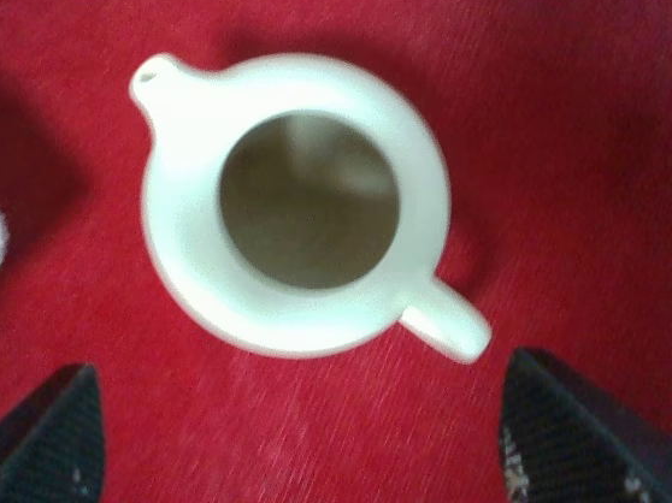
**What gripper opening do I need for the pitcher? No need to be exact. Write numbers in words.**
eight centimetres

